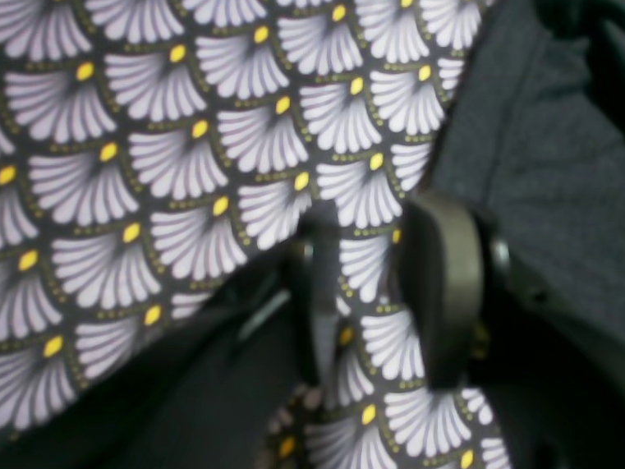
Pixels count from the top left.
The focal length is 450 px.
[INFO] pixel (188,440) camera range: 6.3 cm
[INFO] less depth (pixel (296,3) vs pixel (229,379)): pixel (229,379)
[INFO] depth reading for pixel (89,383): 14.1 cm
